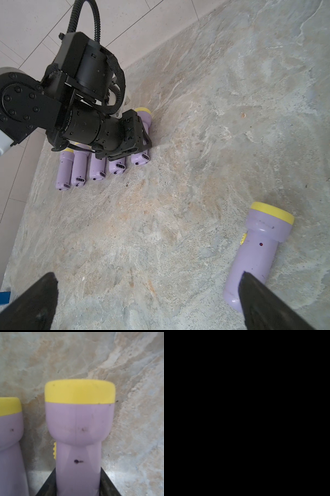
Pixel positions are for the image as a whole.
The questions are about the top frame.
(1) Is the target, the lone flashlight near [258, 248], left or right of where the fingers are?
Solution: Right
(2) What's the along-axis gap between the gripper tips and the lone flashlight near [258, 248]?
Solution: 0.097 m
